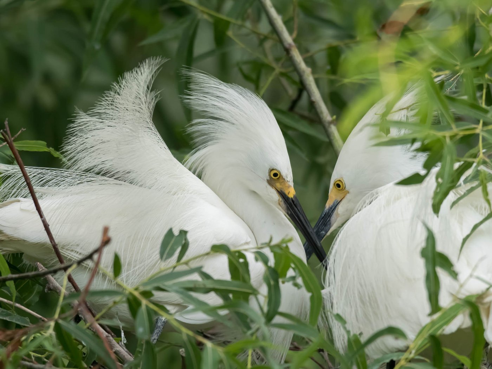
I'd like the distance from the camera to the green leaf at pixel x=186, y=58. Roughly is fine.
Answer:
99 centimetres
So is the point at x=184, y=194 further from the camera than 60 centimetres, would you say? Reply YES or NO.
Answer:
YES
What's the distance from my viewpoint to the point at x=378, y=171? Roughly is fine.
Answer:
90 centimetres
